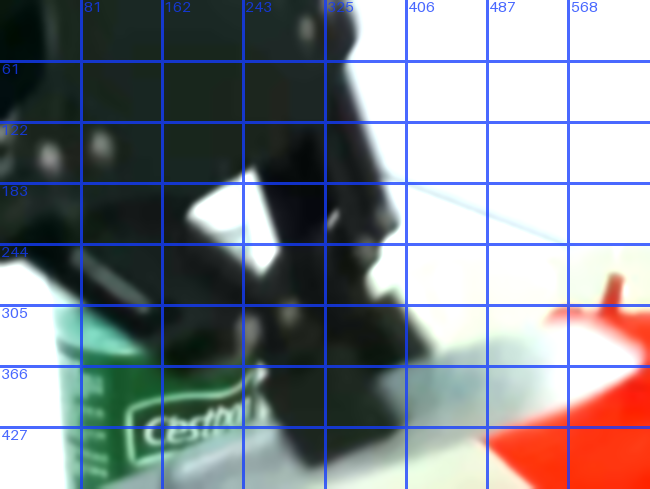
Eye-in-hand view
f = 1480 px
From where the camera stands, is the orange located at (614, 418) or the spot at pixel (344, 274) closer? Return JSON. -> {"estimate": "spot at pixel (344, 274)"}
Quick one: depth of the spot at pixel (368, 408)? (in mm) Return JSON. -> {"estimate_mm": 286}
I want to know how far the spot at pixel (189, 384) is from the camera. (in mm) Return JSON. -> {"estimate_mm": 413}
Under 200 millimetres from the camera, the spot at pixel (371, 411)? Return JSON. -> {"estimate": false}
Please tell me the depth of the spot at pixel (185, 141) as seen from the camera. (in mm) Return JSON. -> {"estimate_mm": 253}
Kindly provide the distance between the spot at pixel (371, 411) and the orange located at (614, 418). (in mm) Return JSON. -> {"estimate_mm": 170}
